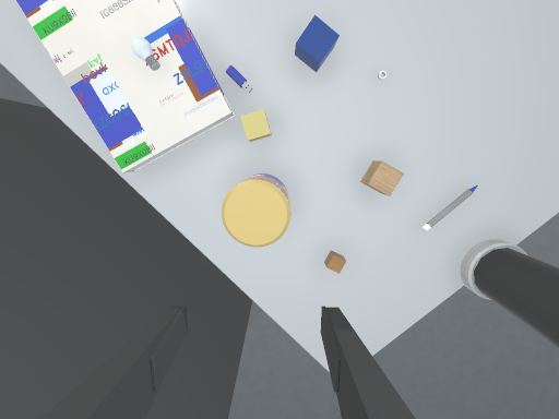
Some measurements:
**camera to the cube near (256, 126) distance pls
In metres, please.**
0.332

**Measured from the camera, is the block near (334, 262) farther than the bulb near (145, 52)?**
Yes.

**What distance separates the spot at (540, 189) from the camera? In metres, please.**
0.375

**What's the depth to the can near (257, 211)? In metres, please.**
0.273

